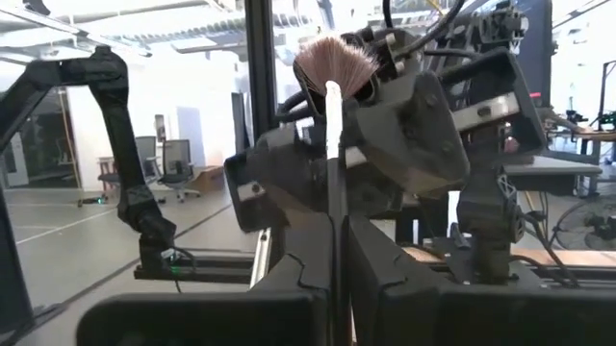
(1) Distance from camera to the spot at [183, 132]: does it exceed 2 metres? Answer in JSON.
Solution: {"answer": true}
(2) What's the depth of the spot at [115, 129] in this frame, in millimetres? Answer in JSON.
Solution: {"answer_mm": 579}
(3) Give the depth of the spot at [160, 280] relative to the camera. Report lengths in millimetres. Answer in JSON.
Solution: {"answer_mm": 583}
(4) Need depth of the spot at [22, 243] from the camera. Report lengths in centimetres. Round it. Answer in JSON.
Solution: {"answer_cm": 326}
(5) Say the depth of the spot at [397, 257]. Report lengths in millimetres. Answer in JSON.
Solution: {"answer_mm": 73}
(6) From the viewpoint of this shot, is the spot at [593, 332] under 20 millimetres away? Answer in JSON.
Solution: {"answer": false}
